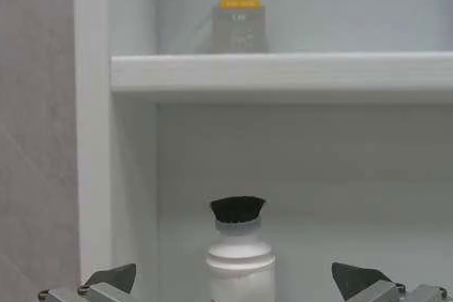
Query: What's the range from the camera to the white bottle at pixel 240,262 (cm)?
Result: 23 centimeters from the camera.
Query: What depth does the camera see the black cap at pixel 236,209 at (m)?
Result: Estimated at 0.23 meters.
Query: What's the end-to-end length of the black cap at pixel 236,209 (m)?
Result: 0.03 meters, roughly.
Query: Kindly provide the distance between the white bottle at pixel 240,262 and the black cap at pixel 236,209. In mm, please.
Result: approx 29 millimeters
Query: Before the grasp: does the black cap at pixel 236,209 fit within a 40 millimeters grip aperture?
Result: yep
